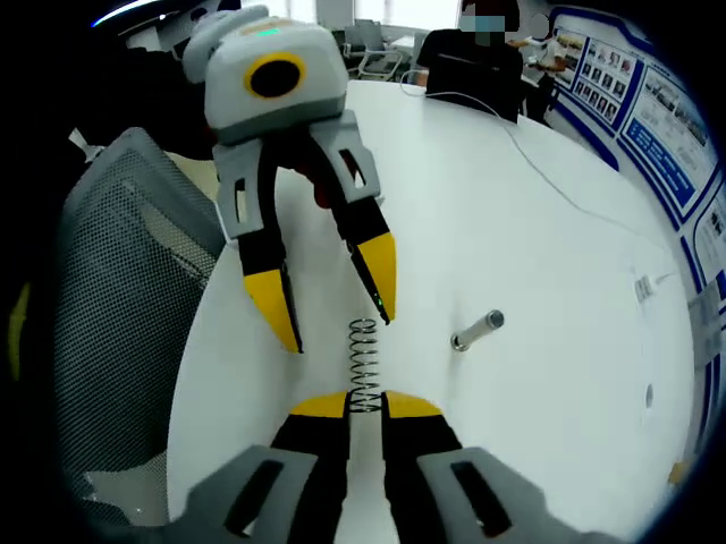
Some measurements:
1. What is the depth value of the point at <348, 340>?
~173 mm
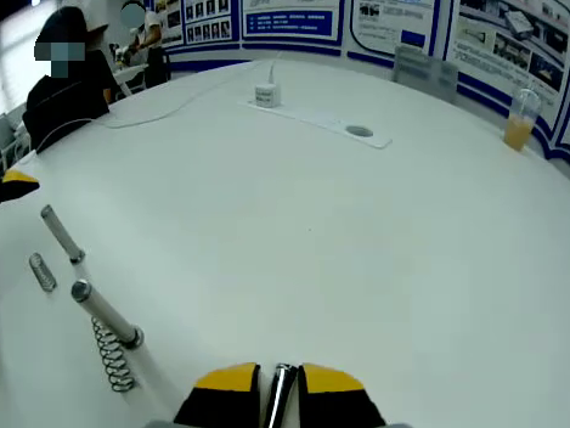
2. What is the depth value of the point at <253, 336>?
~132 mm
